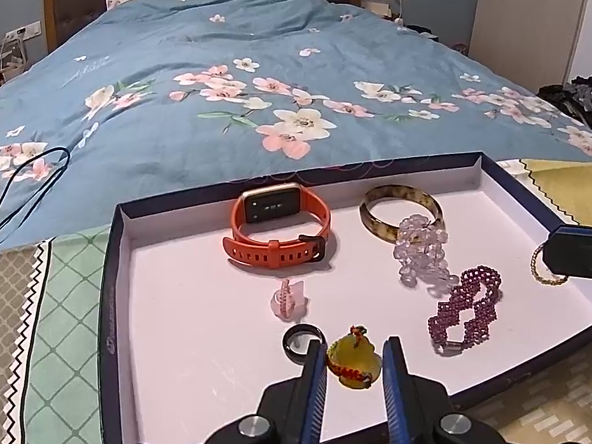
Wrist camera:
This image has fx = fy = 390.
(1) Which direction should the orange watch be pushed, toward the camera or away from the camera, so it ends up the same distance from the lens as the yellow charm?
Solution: toward the camera
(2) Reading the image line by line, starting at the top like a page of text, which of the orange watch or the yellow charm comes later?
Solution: the yellow charm
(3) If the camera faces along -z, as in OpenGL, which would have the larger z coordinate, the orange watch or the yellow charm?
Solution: the yellow charm
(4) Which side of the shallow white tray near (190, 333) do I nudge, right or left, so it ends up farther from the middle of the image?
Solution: right
